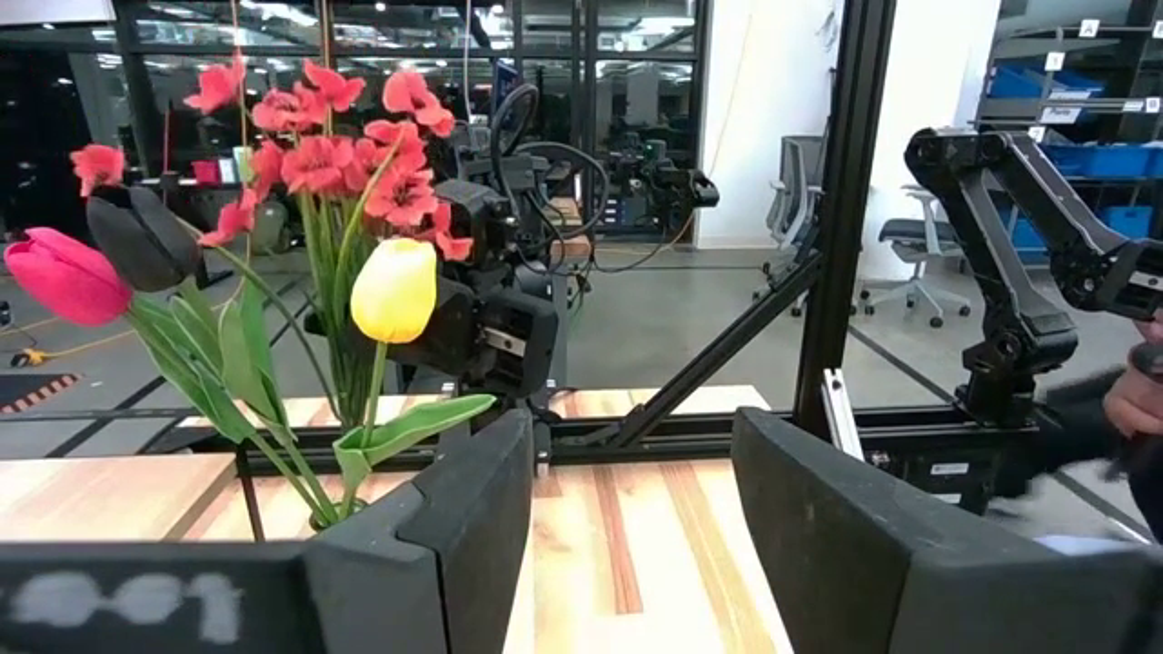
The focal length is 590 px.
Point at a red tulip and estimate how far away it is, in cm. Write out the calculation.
Location: (62, 271)
Endpoints: (46, 305), (89, 249)
Apparent size = √((89 - 46)² + (305 - 249)²) = 71 px
Real size ≈ 3.1 cm
Depth = focal length × real size / apparent size = 590 × 3.1 / 71 = 25.8 cm
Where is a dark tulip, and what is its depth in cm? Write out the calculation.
Location: (148, 244)
Endpoints: (109, 258), (170, 212)
Apparent size = √((170 - 109)² + (258 - 212)²) = 76 px
Real size ≈ 3.3 cm
Depth = focal length × real size / apparent size = 590 × 3.3 / 76 = 25.6 cm
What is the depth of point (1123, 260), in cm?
52.2
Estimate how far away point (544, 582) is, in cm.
49.0
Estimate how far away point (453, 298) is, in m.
0.361
